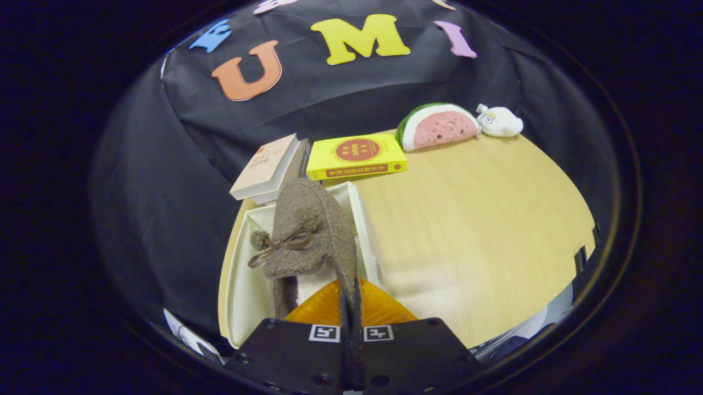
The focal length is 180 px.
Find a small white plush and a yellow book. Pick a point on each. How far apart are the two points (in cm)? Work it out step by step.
Small white plush: pixel (489, 119), depth: about 43.5 cm
Yellow book: pixel (357, 155), depth: about 46.5 cm
Offset across the image: about 52.2 cm
Depth offset = 46.5 - 43.5 = 3.0 cm
Straight-line distance = sqrt(offset across the image^2 + depth offset^2) = sqrt(52.2^2 + 3.0^2) = 52.3 cm
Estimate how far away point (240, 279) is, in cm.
18.0
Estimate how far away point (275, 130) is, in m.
0.67
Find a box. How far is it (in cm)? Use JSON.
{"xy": [247, 298], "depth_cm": 17.2}
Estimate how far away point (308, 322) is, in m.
0.07
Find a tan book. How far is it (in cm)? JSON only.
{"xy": [260, 179], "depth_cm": 40.0}
